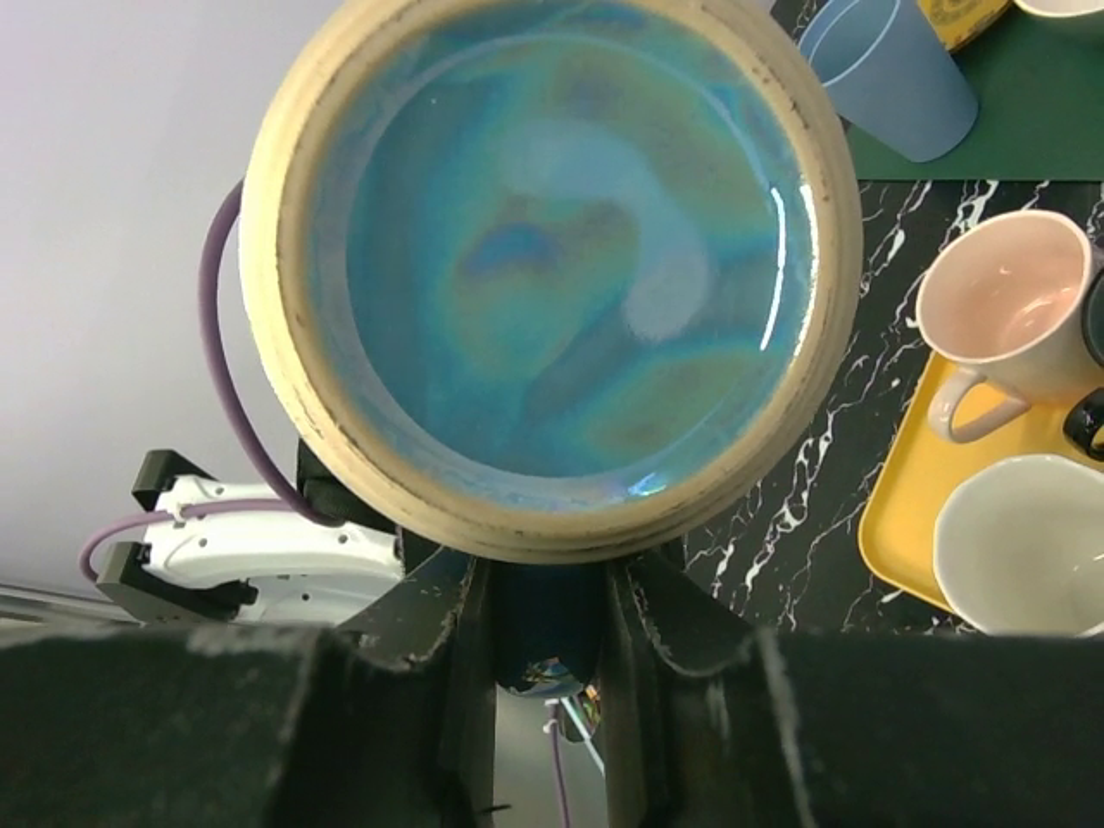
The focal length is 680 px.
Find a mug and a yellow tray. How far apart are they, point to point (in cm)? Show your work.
Mug: at (1003, 294), depth ≈ 39.4 cm
Yellow tray: at (925, 466), depth ≈ 45.0 cm
Gap across the image ≈ 10.6 cm
Depth gap = 45.0 - 39.4 = 5.6 cm
Distance = √(gap across the image² + depth gap²) = √(10.6² + 5.6²) = 12.0 cm
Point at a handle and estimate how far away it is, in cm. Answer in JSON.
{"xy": [949, 397], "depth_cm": 36.9}
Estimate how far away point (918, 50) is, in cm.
45.4
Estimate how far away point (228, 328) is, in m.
0.718
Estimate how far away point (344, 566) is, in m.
0.395
